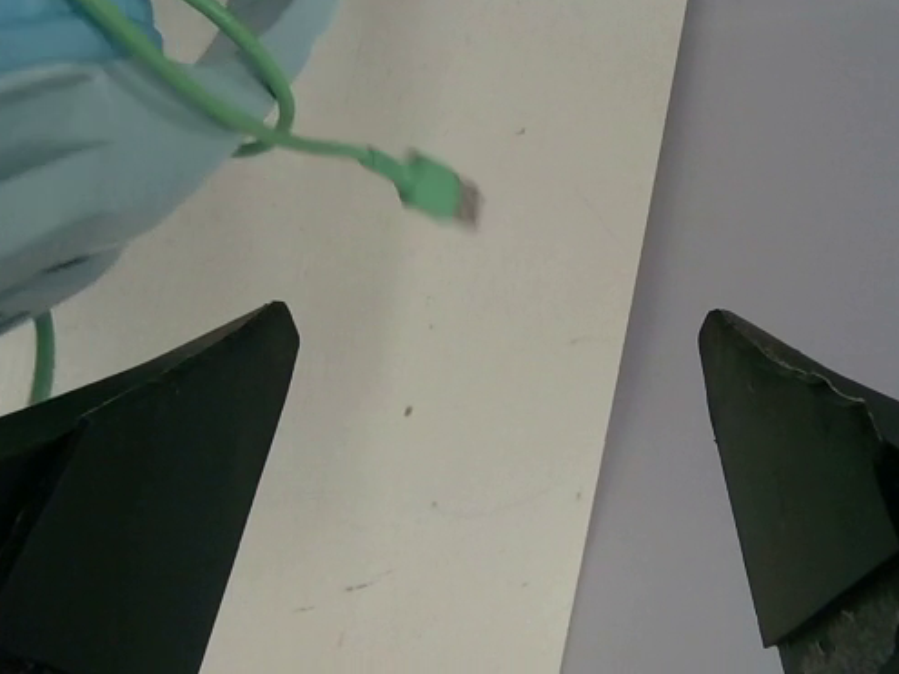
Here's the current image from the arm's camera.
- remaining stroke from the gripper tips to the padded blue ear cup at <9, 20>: 0.7 cm
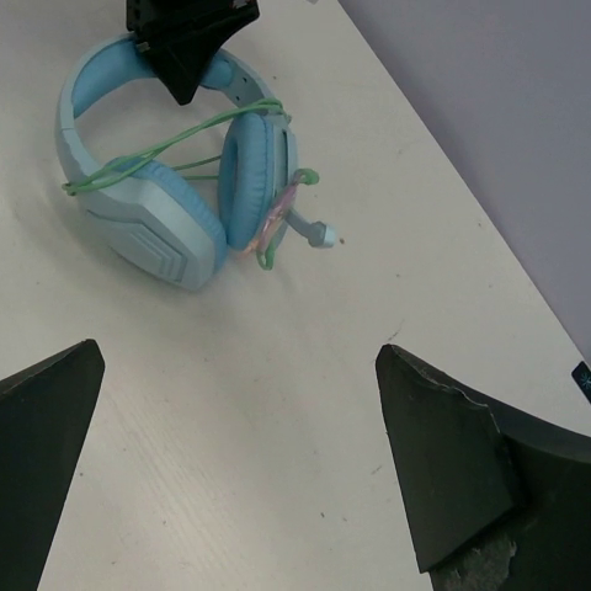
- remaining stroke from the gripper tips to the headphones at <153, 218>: 17.3 cm
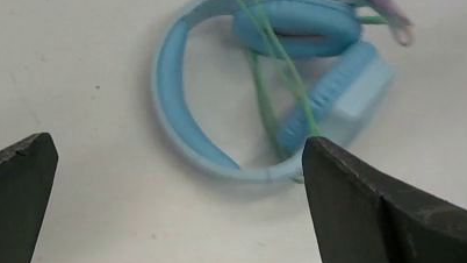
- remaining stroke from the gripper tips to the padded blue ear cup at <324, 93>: 15.5 cm
